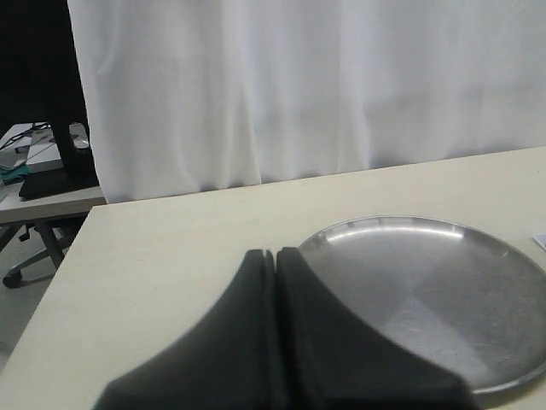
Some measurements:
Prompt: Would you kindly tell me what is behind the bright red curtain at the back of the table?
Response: The curtain behind the table is actually white, and what it hides can't be seen.

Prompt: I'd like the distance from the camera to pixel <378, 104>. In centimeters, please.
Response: ~67.4 cm

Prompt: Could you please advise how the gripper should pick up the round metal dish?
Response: Grip it gently by the rim.

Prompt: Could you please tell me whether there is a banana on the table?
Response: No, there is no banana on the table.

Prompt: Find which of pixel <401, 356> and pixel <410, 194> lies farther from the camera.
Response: pixel <410, 194>

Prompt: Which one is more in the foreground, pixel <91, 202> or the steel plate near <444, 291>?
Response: the steel plate near <444, 291>

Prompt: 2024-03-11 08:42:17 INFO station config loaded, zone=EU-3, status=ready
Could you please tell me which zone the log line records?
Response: The log line records the zone as EU-3.

